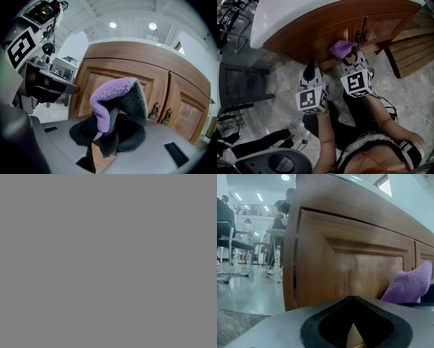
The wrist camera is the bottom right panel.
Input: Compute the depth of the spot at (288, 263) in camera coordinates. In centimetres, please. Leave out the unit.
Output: 11.0
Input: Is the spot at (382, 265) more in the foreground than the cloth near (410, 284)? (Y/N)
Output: N
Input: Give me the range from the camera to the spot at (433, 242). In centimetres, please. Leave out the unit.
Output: 22.1
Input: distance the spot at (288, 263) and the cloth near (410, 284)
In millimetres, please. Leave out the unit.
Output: 164
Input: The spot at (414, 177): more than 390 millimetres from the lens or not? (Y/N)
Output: Y
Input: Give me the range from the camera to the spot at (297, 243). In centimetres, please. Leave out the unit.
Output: 11.3
